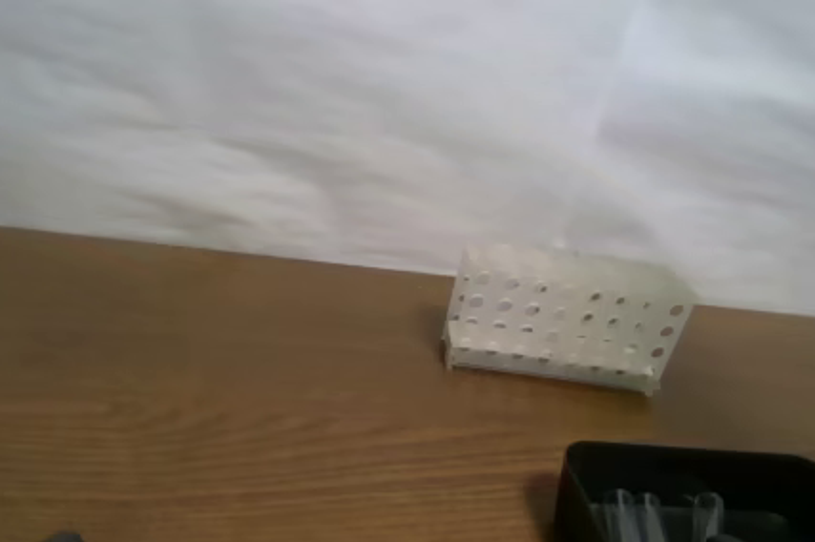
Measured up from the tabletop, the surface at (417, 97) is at 0.173 metres.
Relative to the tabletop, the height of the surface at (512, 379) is 0.000 metres.
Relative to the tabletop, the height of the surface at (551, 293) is 0.074 metres.
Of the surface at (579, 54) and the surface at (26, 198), the surface at (26, 198) is lower.
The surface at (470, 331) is 0.031 metres above the tabletop.
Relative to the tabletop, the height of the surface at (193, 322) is 0.000 metres.
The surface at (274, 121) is 0.133 metres above the tabletop.
